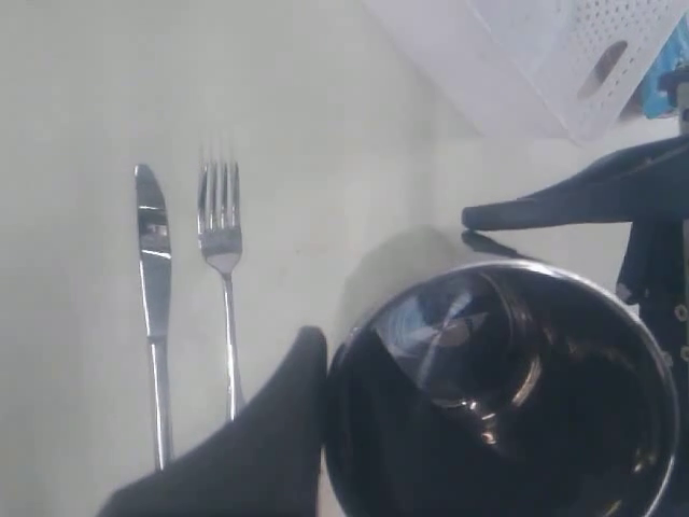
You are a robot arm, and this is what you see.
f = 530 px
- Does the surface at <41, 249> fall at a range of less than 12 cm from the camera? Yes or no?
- No.
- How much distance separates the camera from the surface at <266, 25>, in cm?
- 33.8 cm.
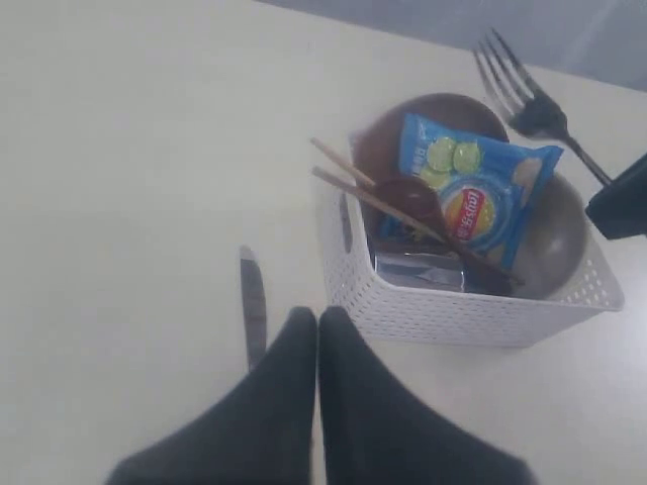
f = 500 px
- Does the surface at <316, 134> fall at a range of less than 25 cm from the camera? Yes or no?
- No.
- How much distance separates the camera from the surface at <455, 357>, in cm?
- 41.5 cm.
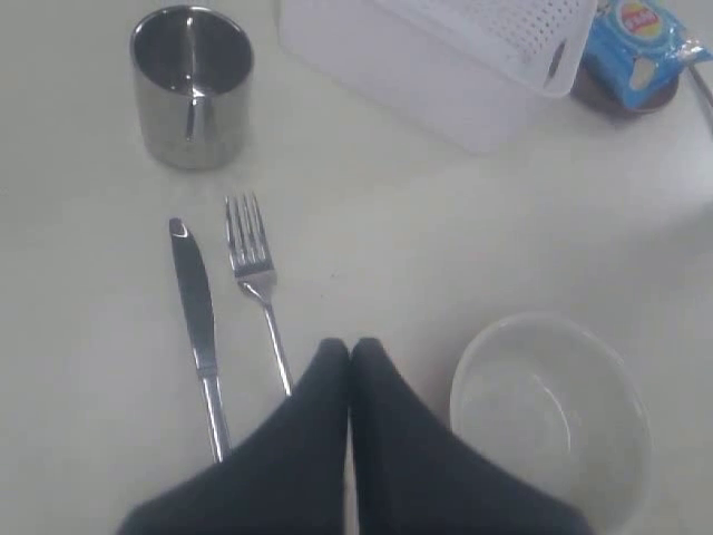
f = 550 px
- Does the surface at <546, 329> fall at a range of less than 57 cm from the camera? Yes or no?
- Yes.
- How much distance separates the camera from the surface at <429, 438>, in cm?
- 7.4 cm.
